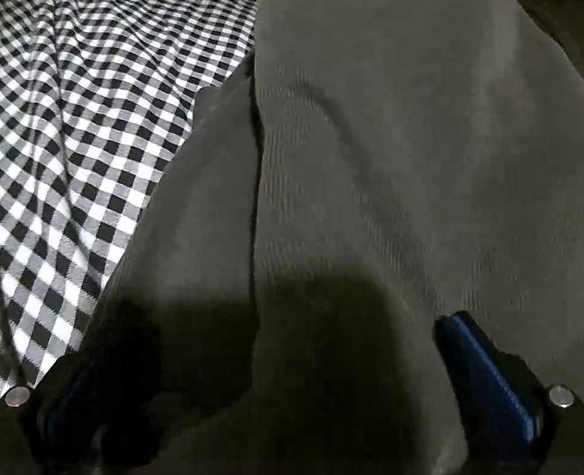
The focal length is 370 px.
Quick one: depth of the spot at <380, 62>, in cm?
around 13.7 cm
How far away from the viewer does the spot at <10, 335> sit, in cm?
around 10.6 cm
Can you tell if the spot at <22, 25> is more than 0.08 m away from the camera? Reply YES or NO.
YES
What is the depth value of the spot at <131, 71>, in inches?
around 7.8 in
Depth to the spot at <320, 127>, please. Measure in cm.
around 12.4 cm
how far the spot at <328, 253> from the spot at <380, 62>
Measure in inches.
around 3.3 in
